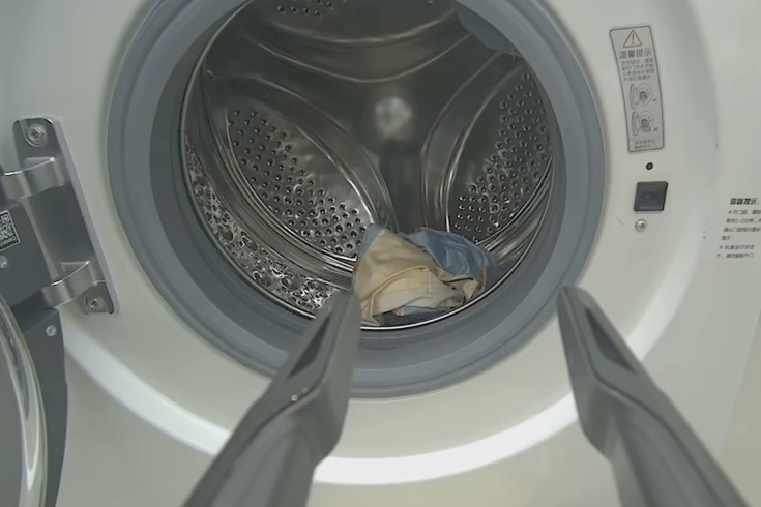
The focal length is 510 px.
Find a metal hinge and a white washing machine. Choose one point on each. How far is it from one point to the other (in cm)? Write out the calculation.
Metal hinge: at (40, 184), depth ≈ 30.6 cm
White washing machine: at (547, 62), depth ≈ 30.0 cm
Difference across the image ≈ 31.9 cm
Depth difference = 30.6 − 30.0 = 0.6 cm
Total distance = √(difference across the image² + depth difference²) = √(31.9² + 0.6²) = 31.9 cm
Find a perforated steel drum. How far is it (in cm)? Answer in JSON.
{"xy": [368, 122], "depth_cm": 65.4}
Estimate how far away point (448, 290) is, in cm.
50.1
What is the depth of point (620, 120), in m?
0.306
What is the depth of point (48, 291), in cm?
31.6
